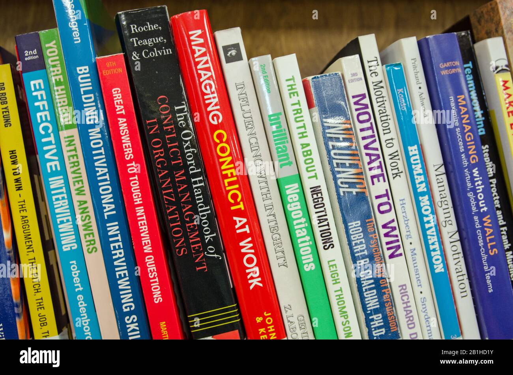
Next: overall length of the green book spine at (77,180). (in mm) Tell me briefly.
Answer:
Somewhere around 198 mm.
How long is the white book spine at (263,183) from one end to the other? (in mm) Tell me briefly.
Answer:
Best guess, 200 mm.
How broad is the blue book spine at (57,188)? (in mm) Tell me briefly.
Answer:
About 13 mm.
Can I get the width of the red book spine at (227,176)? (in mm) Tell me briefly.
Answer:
I'd estimate 21 mm.
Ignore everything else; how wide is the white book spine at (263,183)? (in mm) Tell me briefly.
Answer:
About 17 mm, judging by the image.
